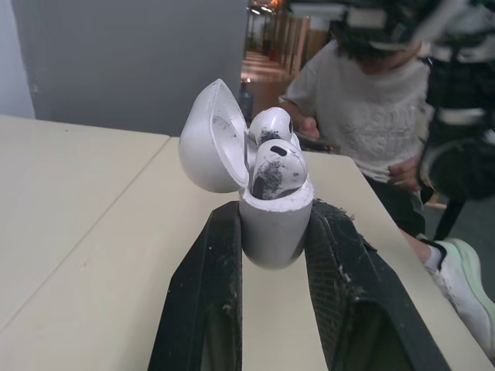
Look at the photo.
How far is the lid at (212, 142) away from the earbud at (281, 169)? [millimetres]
18 millimetres

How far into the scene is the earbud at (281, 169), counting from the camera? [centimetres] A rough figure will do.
7 centimetres

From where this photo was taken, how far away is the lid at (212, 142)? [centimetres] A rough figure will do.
7 centimetres

